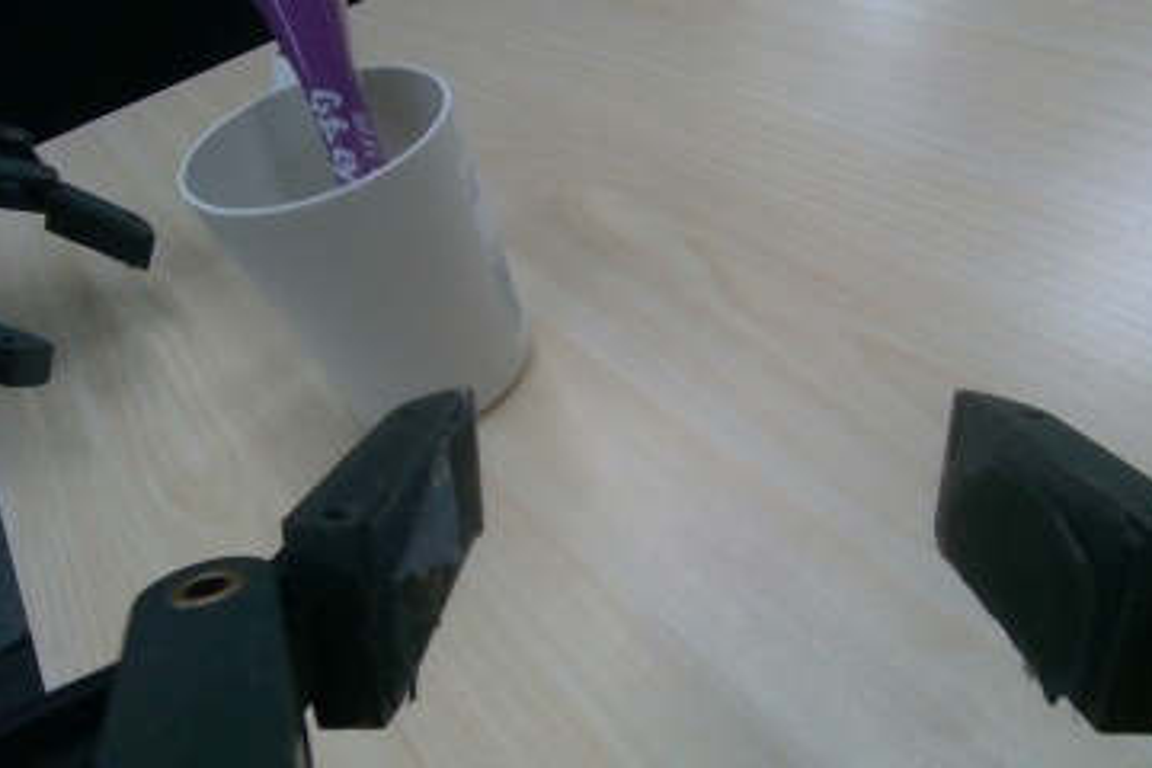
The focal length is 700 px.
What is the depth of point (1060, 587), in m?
0.07
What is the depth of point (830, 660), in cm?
17.4
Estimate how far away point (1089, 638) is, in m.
0.07
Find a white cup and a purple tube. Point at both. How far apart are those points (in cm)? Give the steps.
White cup: at (369, 257), depth ~ 18.6 cm
Purple tube: at (328, 78), depth ~ 18.4 cm
Offset in the image plane ~ 4.9 cm
Depth offset = 18.6 - 18.4 = 0.2 cm
Straight-line distance = sqrt(offset in the image plane**2 + depth offset**2) = sqrt(4.9**2 + 0.2**2) = 4.9 cm
